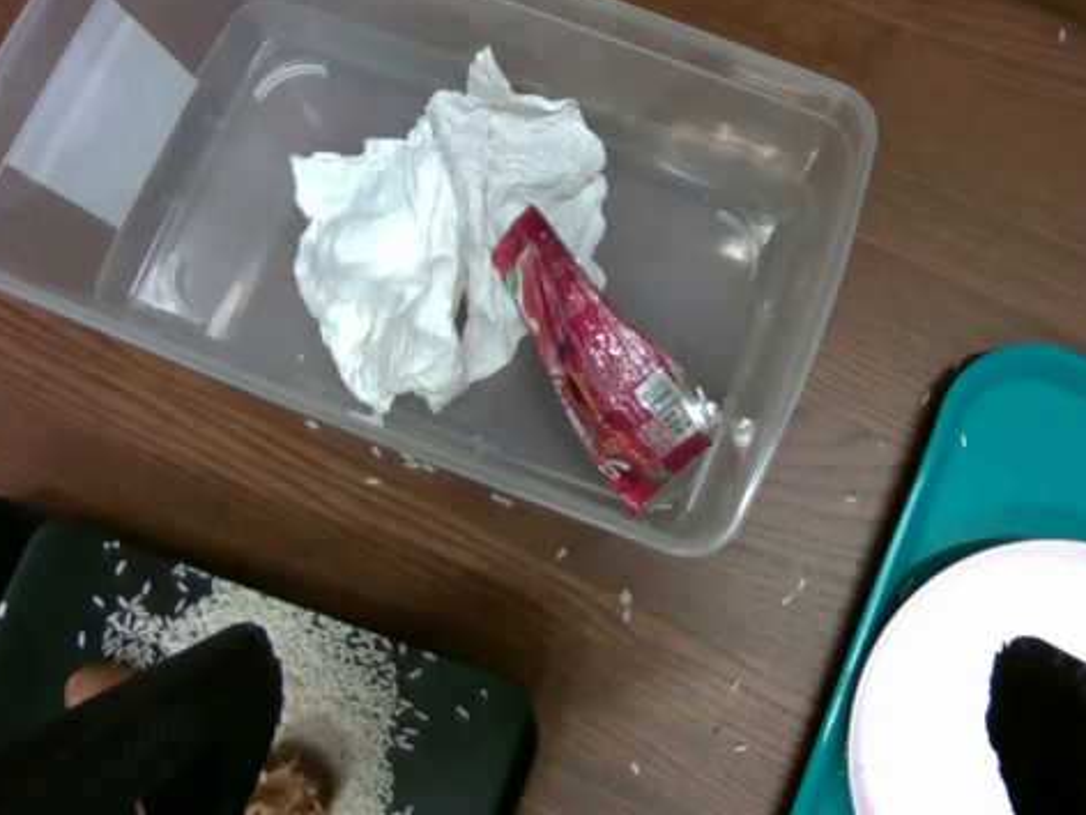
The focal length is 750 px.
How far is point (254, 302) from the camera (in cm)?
37.0
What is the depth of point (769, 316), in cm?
36.9
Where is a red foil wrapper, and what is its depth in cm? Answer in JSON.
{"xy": [643, 420], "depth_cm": 34.3}
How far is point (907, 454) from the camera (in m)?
0.364
